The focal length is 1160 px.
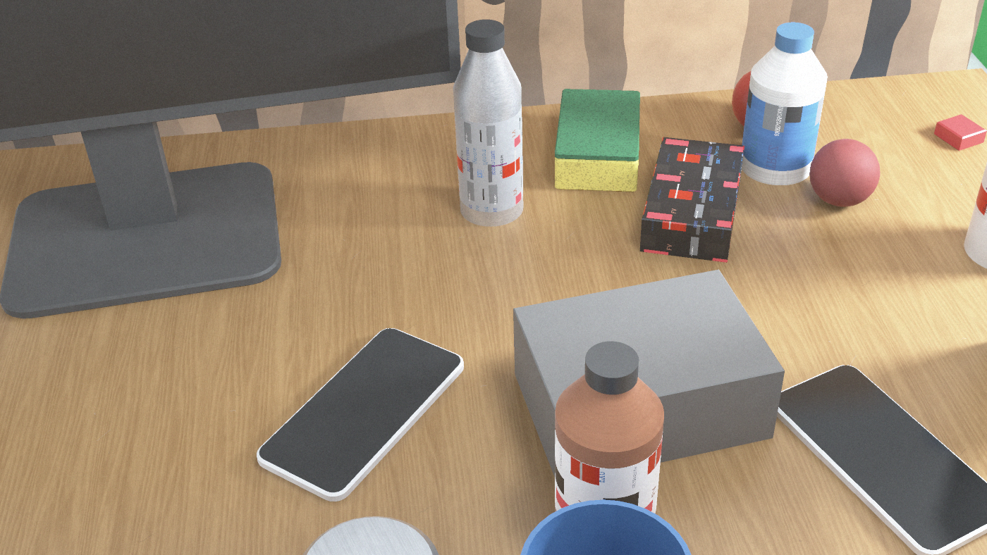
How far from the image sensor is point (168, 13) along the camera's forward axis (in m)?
0.86

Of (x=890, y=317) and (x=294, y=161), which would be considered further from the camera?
(x=294, y=161)

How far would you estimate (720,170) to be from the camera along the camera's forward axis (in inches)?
38.34

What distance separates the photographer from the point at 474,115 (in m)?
0.91

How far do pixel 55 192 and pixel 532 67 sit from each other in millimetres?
464

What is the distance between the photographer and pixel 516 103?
919 millimetres

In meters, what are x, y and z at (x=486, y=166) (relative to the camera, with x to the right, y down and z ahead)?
(-0.005, -0.090, 0.941)

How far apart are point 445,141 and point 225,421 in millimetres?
382

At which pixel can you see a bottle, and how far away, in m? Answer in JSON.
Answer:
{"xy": [608, 432], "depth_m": 0.652}

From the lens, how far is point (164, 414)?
820 millimetres

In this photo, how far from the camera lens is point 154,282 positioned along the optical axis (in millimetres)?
919

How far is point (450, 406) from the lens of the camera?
81.8 centimetres

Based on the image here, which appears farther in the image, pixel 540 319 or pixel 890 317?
pixel 890 317

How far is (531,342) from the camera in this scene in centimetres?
77.1

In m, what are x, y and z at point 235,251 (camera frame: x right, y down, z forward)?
(-0.210, -0.021, 0.947)

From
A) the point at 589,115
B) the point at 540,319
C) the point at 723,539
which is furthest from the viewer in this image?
the point at 589,115

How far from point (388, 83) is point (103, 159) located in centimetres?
23.6

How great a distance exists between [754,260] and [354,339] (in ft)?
1.07
